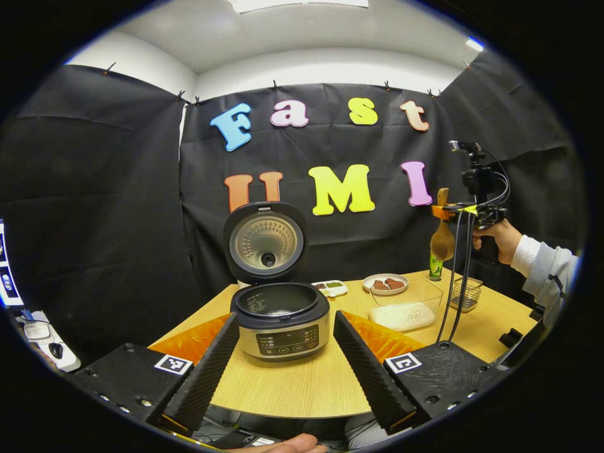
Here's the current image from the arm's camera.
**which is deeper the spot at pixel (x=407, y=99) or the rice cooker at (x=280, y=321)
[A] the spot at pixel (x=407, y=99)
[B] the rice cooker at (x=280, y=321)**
A

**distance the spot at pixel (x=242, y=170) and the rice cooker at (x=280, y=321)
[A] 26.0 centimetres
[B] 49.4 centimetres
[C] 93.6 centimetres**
C

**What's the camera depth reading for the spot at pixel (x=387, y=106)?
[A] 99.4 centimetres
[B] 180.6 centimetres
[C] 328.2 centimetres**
A

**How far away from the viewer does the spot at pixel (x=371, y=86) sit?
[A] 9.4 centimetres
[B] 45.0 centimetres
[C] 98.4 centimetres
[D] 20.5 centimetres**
C

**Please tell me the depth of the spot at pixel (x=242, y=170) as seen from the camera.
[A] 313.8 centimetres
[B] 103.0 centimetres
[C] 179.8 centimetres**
B

